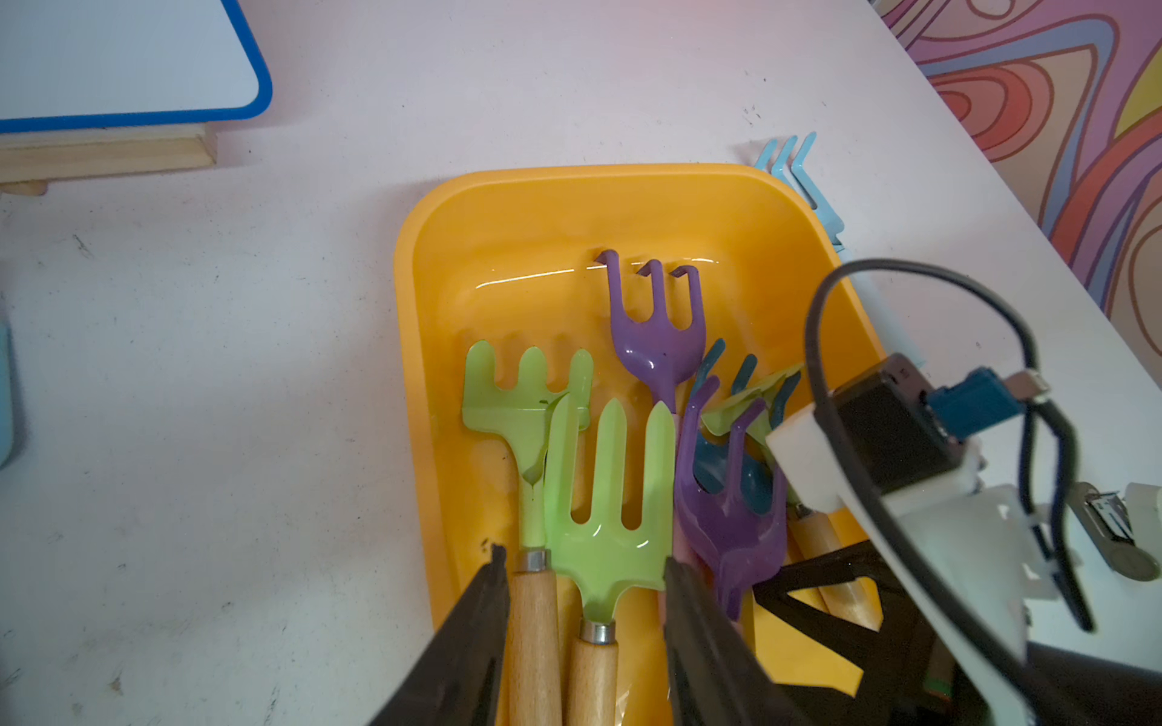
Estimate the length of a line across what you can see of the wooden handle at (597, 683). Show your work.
True size ≈ 2.1 cm
Edges: (569, 682), (615, 685)
Size in the image = √((615 - 569)² + (685 - 682)²) = 46 px
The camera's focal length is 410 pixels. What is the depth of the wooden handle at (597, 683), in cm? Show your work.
Distance = focal length × true size / size in the image = 410 × 2.1 / 46 = 18.7 cm
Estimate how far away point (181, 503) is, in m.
0.183
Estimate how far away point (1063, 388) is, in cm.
36.5
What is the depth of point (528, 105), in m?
0.319
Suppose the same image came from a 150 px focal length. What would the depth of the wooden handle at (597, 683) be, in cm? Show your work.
Distance = focal length × true size / size in the image = 150 × 2.1 / 46 = 6.8 cm
